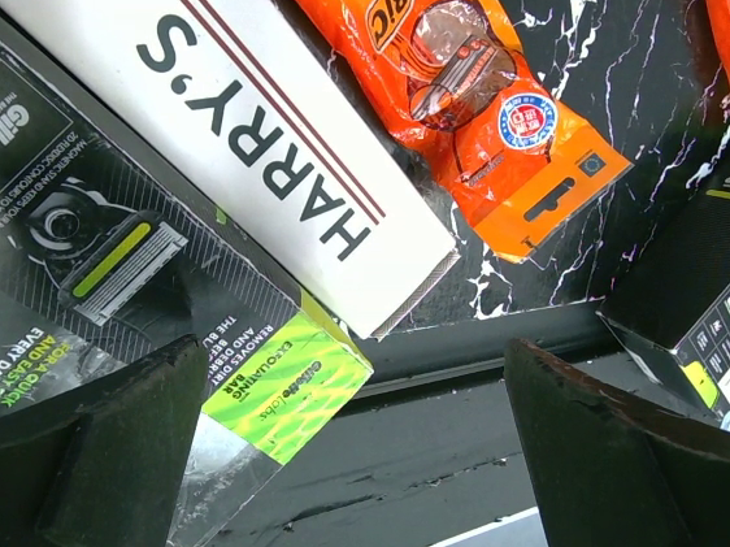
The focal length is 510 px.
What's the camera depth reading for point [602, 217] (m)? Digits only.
0.289
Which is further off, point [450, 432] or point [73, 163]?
point [450, 432]
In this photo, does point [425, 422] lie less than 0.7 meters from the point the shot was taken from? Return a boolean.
True
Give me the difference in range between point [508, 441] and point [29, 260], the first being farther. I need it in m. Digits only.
0.193
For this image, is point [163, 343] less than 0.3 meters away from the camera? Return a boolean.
True
